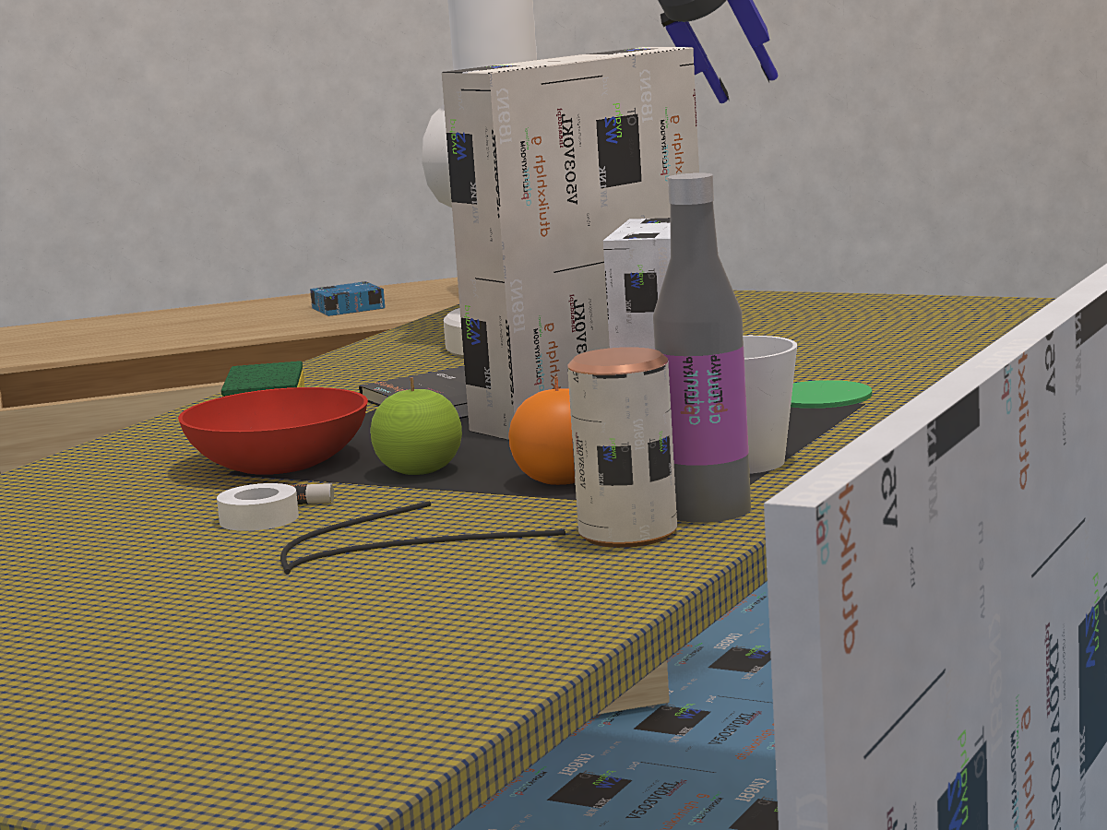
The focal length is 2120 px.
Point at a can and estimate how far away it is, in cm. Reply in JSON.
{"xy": [623, 446], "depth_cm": 136.6}
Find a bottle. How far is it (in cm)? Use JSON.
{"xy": [703, 361], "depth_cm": 140.4}
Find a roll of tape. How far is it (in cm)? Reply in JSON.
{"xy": [257, 506], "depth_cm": 148.2}
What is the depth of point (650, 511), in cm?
138.0
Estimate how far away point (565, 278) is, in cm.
169.4
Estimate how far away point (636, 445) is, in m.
1.367
